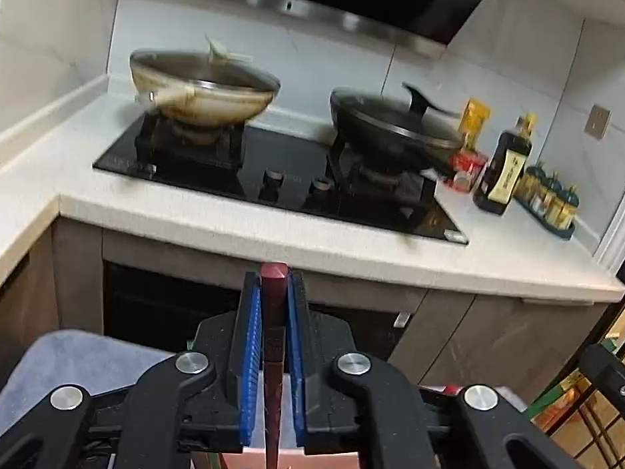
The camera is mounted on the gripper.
If the left half of the photo were blacked out, could you still see the wok?
(A) yes (B) no

B

If air were blown at the wok from the outside inward toward the photo's middle, which way would the wok be pushed, left or right?
(A) right (B) left

A

